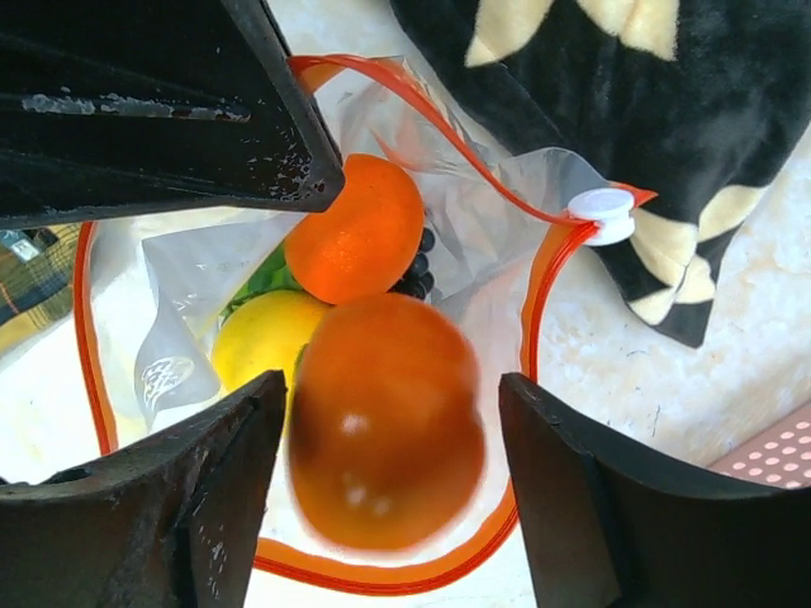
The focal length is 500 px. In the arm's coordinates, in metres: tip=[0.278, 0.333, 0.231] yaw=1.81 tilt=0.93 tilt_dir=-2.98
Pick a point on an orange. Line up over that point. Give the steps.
Orange: pixel (387, 443)
Going straight down, the gripper lands at: (392, 375)
Error right in the picture ~ -0.003 m
Error up in the picture ~ -0.017 m
Picture right, in the arm's axes = (cos(yaw), sin(yaw)) = (cos(1.81), sin(1.81)) = (-0.237, 0.972)
Picture up, in the arm's axes = (-sin(yaw), cos(yaw)) = (-0.972, -0.237)
Move = error right * picture right + error up * picture up = -0.003 * (-0.237, 0.972) + (-0.017) * (-0.972, -0.237) = (0.017, 0.001) m
Target = tip + move = (0.278, 0.333) + (0.017, 0.001) = (0.295, 0.334) m
Length of the move = sqrt(0.017**2 + 0.001**2) = 0.017 m
Lined up already (within 0.02 m)? 0.017 < 0.02, so yes
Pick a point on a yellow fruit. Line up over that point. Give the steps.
Yellow fruit: pixel (262, 336)
Going straight down, the gripper lands at: (392, 375)
Error right in the picture ~ -0.056 m
Error up in the picture ~ 0.012 m
Picture right, in the arm's axes = (cos(yaw), sin(yaw)) = (cos(1.81), sin(1.81)) = (-0.237, 0.972)
Picture up, in the arm's axes = (-sin(yaw), cos(yaw)) = (-0.972, -0.237)
Move = error right * picture right + error up * picture up = -0.056 * (-0.237, 0.972) + 0.012 * (-0.972, -0.237) = (0.002, -0.057) m
Target = tip + move = (0.278, 0.333) + (0.002, -0.057) = (0.280, 0.276) m
Length of the move = sqrt(0.002**2 + (-0.057)**2) = 0.057 m
Lined up already (within 0.02 m)? 0.057 >= 0.02, so no
